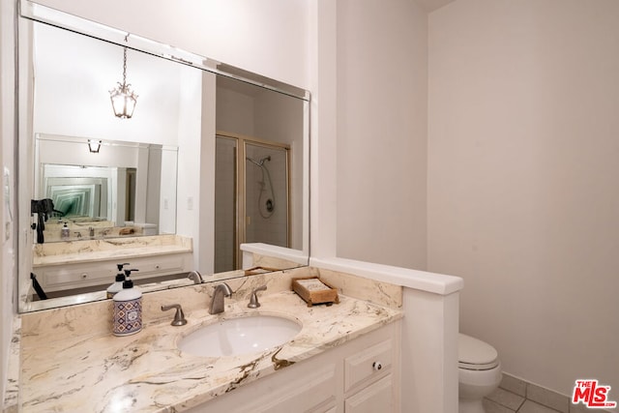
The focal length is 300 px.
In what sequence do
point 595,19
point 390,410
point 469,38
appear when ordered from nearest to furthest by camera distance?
1. point 390,410
2. point 595,19
3. point 469,38

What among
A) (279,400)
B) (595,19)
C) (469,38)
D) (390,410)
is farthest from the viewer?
(469,38)

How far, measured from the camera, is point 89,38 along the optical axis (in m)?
1.03

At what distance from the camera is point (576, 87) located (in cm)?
179

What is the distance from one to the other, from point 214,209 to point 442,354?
3.59ft

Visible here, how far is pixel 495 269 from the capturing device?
6.88ft

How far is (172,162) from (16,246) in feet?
1.80

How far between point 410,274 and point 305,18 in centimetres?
140

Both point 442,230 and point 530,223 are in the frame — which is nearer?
point 530,223

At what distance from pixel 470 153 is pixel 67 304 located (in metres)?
2.43

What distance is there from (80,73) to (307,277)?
124 cm

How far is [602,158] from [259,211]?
1924 millimetres

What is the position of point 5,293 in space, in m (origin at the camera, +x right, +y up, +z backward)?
(-0.63, -0.18, -0.63)

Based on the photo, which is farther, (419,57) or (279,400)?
(419,57)

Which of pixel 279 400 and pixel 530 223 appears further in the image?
pixel 530 223

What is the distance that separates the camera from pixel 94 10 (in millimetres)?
1021

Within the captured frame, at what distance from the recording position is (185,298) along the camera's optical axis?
3.90 feet

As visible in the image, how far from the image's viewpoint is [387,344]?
1.21 metres

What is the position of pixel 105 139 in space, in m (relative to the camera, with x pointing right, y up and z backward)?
(-0.74, 0.24, -1.10)

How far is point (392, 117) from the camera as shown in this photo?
2146mm

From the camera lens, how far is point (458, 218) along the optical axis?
2289 mm

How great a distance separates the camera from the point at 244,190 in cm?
147

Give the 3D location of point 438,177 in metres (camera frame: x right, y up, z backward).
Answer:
(1.02, 0.23, -2.41)
